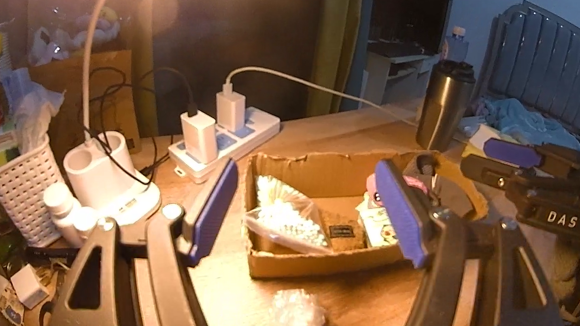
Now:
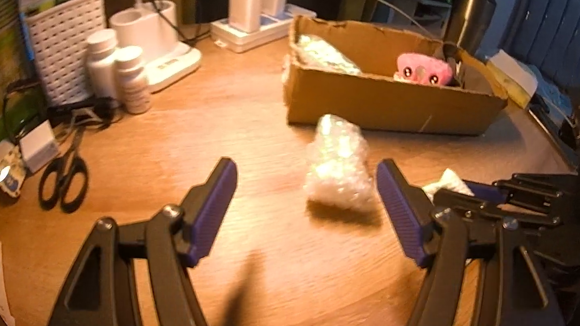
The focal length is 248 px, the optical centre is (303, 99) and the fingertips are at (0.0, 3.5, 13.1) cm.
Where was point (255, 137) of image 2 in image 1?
[220, 297]
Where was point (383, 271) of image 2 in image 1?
out of view
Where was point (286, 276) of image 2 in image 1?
out of view
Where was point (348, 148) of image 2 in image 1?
[304, 320]
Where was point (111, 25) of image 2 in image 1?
[65, 171]
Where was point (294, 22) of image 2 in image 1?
[250, 161]
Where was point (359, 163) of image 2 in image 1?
out of view
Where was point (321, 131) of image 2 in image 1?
[276, 304]
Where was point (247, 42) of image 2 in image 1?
[205, 173]
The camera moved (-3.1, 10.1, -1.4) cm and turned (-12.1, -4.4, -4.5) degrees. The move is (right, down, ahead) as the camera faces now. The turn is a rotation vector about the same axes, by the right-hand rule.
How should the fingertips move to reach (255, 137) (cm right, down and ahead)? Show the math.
Same point in image 1: (220, 297)
Lens distortion: too large to triangulate
Depth ≈ 21.6 cm
Right of the camera = (x - centre x) * depth / focal length = (255 - 303) * 21.6 / 248 = -4.2 cm
Down from the camera = (y - centre y) * depth / focal length = (137 - 99) * 21.6 / 248 = 3.3 cm
Offset = (right, down, depth) - fingertips = (-4.2, 3.3, 21.6) - (0.0, 3.5, 13.1) = (-4.2, -0.2, 8.5) cm
Between the fingers? no
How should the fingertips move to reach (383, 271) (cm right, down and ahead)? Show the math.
Same point in image 1: out of view, so can't triangulate
Depth ≈ 13.2 cm
Right of the camera ≈ 5.4 cm
Down from the camera ≈ 11.6 cm
Offset = (right, down, depth) - fingertips = (5.4, 11.6, 13.2) - (0.0, 3.5, 13.1) = (5.4, 8.1, 0.1) cm
Between the fingers? no
